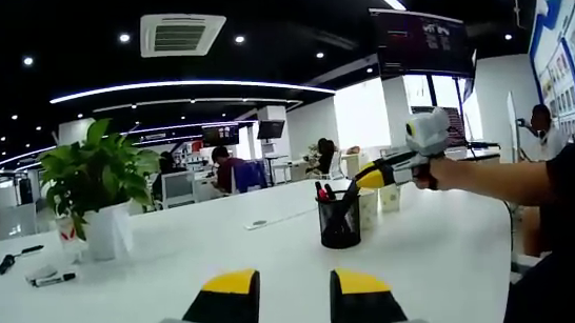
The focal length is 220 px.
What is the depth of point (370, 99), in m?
4.84
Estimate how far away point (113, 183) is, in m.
0.36
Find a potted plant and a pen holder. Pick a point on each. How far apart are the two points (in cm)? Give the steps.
Potted plant: pixel (107, 158), depth ≈ 37.8 cm
Pen holder: pixel (339, 231), depth ≈ 39.7 cm
Difference across the image ≈ 52.6 cm
Depth difference = 39.7 − 37.8 = 1.9 cm
Straight-line distance = √(difference across the image² + depth difference²) = √(52.6² + 1.9²) = 52.6 cm
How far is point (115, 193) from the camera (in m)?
0.38
